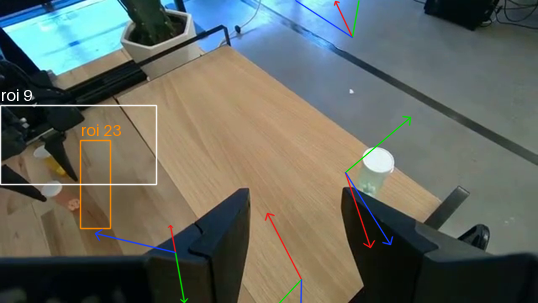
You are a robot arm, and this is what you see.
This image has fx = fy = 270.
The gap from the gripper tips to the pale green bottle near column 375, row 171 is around 13.9cm.
